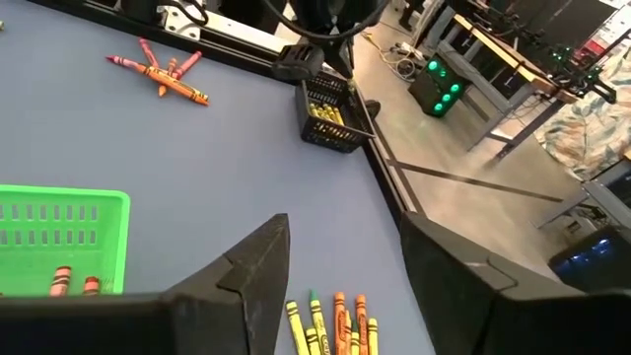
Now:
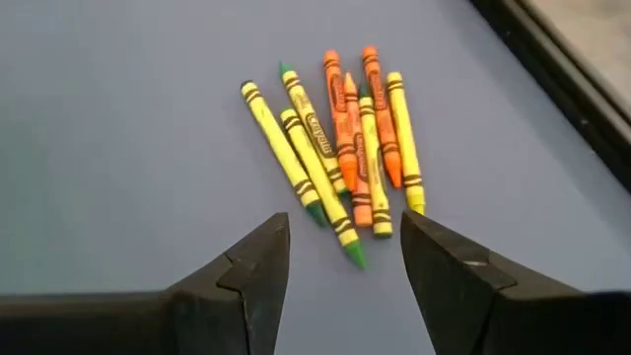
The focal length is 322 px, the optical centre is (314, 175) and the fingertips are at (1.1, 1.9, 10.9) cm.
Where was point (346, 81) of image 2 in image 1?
[346, 317]
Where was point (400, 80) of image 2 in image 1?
[375, 325]
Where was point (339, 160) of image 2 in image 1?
out of view
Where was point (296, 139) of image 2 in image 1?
[313, 351]
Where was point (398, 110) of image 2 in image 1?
[372, 348]
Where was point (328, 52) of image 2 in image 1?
[339, 293]
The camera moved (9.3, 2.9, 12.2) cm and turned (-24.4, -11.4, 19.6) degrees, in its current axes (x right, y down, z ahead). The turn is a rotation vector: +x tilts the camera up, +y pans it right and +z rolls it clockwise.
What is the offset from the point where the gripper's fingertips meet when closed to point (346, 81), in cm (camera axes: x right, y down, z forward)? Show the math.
In image 1: (346, 317)
Lens distortion: small
With the camera's turn undone = (346, 317) rotated by (24.4, 11.4, -19.6) degrees = (430, 148)
Disparity in x = 430 - 346 = 84 px
Pixels from centre = 430 - 314 = 116 px
Depth = (focal length * move right - pixels from centre * move ahead) / disparity = (322 * 9.3 - 116 * 12.2) / 84 = (2994.6 - 1415.2) / 84 = 1579.4 / 84 = 18.8 cm
Right of the camera = (x - centre x) * depth / focal length = (346 - 314) * 18.8 / 322 = 1.9 cm
Down from the camera = (y - centre y) * depth / focal length = (81 - 175) * 18.8 / 322 = -5.5 cm
Offset = (right, down, depth) - fingertips = (1.9, -5.5, 18.8) - (1.1, 1.9, 10.9) = (0.8, -7.4, 7.9) cm
Would the fingertips close on that exact spot? no
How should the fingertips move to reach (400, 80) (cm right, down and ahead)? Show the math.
In image 1: (375, 325)
Lens distortion: small
With the camera's turn undone = (375, 325) rotated by (24.4, 11.4, -19.6) degrees = (460, 146)
Disparity in y = 146 - 80 = 66 px
Pixels from centre = 146 - 175 = -29 px
Depth = (focal length * move down - pixels from centre * move ahead) / disparity = (322 * 2.9 - (-29) * 12.2) / 66 = (933.8 - (-353.8)) / 66 = 1287.6 / 66 = 19.5 cm
Right of the camera = (x - centre x) * depth / focal length = (400 - 314) * 19.5 / 322 = 5.2 cm
Down from the camera = (y - centre y) * depth / focal length = (80 - 175) * 19.5 / 322 = -5.8 cm
Offset = (right, down, depth) - fingertips = (5.2, -5.8, 19.5) - (1.1, 1.9, 10.9) = (4.1, -7.7, 8.6) cm
Would the fingertips close on that exact spot? no
